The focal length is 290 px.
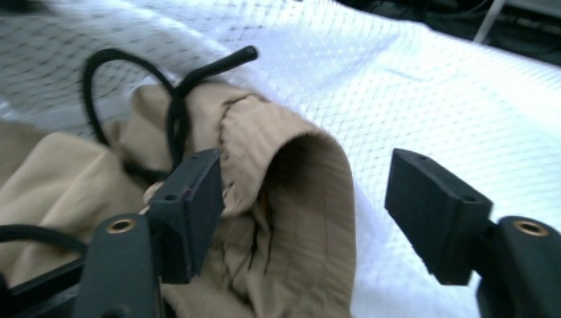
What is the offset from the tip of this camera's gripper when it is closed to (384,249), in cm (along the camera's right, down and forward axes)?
(5.9, 5.3, 7.5)

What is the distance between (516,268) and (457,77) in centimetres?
28.3

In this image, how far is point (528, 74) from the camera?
0.279 m

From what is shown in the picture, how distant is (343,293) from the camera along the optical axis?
0.157m

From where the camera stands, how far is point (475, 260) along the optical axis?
71 millimetres

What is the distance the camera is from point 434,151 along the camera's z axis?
9.11 inches

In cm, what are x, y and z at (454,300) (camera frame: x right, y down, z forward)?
(10.2, 8.3, 16.7)

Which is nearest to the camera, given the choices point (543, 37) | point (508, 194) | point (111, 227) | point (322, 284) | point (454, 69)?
point (111, 227)

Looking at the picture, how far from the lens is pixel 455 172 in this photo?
0.716 ft

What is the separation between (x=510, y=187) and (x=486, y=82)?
12.1 centimetres

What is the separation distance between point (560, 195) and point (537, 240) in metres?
0.201

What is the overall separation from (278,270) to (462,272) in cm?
11.0

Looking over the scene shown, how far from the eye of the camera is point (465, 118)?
9.90 inches

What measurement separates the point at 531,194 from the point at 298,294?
0.597 ft

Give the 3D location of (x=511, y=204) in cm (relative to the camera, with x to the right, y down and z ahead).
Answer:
(16.2, 3.2, 20.0)

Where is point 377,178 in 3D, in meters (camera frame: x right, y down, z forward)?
(0.075, 0.015, 0.219)

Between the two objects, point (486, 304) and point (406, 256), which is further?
point (406, 256)

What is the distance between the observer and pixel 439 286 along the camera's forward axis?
17.2cm

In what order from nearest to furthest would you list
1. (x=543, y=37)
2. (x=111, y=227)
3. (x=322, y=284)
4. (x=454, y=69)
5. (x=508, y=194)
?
(x=111, y=227), (x=322, y=284), (x=508, y=194), (x=454, y=69), (x=543, y=37)

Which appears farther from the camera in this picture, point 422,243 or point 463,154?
point 463,154

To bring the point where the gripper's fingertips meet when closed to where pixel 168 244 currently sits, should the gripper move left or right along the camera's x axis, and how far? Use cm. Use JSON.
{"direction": "left", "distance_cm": 3.6}

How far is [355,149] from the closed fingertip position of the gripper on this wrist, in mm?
136

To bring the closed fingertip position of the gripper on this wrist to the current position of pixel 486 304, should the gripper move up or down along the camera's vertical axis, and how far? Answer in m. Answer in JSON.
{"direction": "down", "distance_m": 0.028}

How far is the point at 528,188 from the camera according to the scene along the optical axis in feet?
0.678

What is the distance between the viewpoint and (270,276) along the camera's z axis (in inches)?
6.55

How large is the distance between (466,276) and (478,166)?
0.181 metres

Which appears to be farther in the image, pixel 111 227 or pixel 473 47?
pixel 473 47
